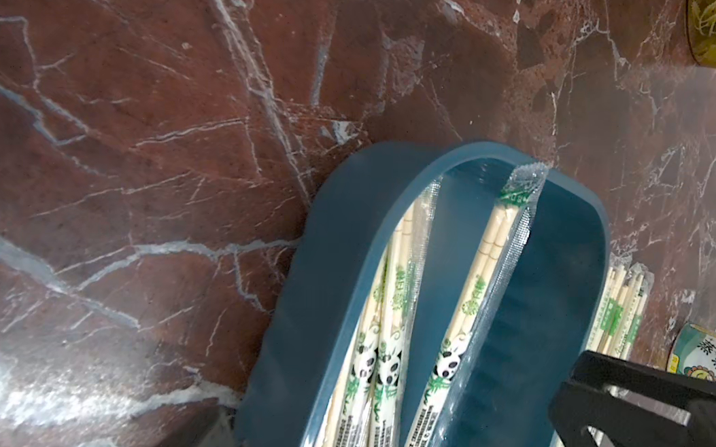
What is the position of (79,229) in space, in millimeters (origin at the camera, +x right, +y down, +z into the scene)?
(-82, 0, 163)

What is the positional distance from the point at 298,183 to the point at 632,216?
32.0cm

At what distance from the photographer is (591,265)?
233 millimetres

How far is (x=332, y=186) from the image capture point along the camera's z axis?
187 millimetres

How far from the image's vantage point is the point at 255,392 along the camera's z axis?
18.6 centimetres

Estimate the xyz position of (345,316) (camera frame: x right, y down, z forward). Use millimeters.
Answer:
(-2, 25, 144)

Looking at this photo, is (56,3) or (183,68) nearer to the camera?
(56,3)

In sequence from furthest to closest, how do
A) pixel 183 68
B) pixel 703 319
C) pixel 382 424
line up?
pixel 703 319, pixel 382 424, pixel 183 68

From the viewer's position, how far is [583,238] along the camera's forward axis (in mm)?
229

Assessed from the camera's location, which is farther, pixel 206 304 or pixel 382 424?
pixel 382 424

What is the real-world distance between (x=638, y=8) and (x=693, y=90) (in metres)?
0.147

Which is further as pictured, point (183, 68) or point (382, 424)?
point (382, 424)

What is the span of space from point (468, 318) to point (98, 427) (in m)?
0.146

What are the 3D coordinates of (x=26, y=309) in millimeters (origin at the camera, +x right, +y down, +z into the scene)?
(-95, 22, 163)

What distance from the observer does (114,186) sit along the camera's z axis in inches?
6.45

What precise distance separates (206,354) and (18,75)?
0.348 feet

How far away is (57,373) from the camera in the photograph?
0.570 ft

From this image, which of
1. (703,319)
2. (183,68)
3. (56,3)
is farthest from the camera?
(703,319)

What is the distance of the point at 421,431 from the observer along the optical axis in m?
0.251

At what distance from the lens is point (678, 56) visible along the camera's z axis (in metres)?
0.343

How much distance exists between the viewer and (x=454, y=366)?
0.760 ft

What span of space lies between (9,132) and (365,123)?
113 mm

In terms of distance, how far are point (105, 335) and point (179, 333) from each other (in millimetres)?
23
